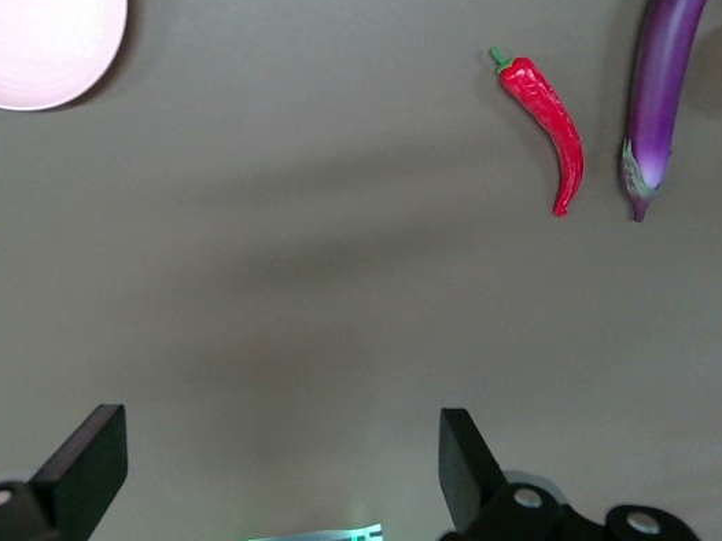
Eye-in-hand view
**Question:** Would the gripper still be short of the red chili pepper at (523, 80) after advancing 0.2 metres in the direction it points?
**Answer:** yes

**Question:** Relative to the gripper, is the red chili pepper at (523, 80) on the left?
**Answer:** no

